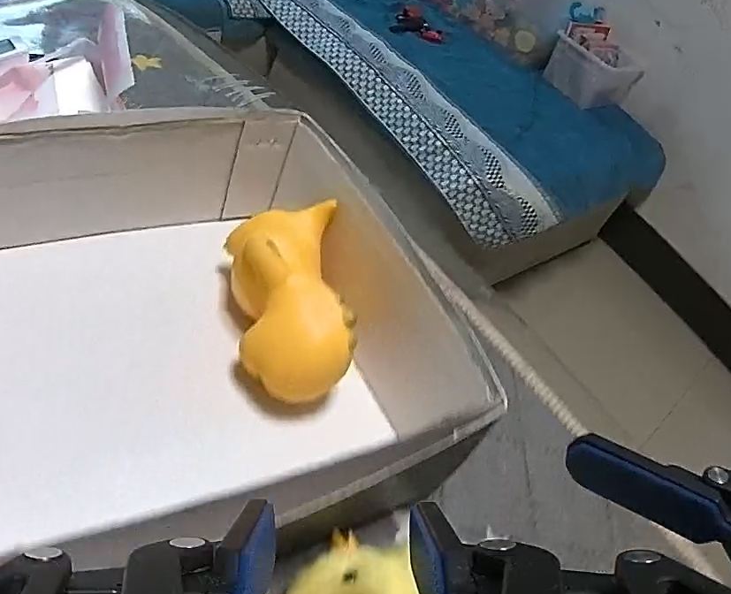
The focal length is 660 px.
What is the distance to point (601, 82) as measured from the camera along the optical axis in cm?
153.9

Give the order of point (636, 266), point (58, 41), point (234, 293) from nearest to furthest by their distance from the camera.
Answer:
point (234, 293), point (58, 41), point (636, 266)

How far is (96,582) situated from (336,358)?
7.20 inches

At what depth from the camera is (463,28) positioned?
163.1 cm

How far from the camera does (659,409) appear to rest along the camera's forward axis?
148.5 cm

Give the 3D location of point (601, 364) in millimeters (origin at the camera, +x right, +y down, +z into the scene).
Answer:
(567, 154, 1509)

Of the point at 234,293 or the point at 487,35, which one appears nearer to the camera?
the point at 234,293

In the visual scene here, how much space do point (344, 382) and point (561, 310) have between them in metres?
1.371

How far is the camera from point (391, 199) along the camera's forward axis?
1.410m

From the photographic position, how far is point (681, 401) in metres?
1.534

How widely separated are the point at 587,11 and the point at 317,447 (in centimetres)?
162.3

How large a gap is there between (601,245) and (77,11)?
5.479 feet

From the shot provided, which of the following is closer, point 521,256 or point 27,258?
point 27,258

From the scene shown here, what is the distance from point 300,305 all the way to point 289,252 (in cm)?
3.3

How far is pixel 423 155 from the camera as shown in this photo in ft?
4.113

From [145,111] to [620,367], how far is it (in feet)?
4.788

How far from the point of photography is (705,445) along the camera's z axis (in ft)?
4.800

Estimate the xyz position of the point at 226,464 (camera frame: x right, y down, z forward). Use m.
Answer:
(-0.056, 0.068, 0.258)

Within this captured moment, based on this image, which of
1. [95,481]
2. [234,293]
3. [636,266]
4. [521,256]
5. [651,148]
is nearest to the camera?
[95,481]

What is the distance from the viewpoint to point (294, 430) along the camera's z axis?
0.925 feet

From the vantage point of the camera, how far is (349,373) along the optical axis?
312mm

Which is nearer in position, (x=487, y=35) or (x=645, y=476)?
(x=645, y=476)

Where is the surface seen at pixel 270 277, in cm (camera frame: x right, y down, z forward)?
(-4.0, -0.9, 27.9)
